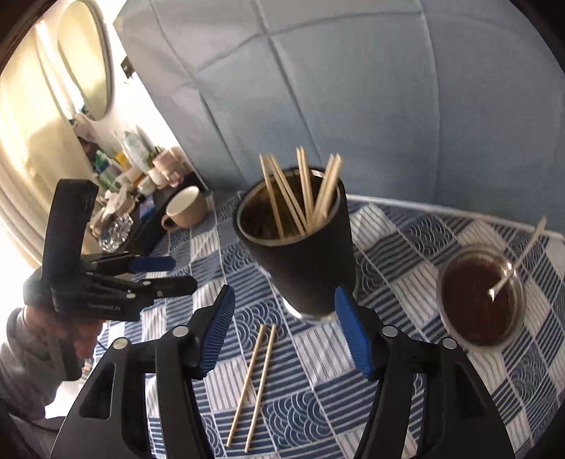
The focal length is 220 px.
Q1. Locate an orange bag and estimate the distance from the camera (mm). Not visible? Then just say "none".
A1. none

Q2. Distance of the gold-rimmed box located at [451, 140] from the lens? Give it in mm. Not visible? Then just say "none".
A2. none

Q3. Point to the cluttered shelf, then give the depth in mm. Not visible? Then just say "none".
A3. [131, 166], 634 mm

Q4. Find the dark cylindrical holder. Give the pixel, then the depth in mm. Not visible? Then just say "none".
A4. [304, 261], 175 mm

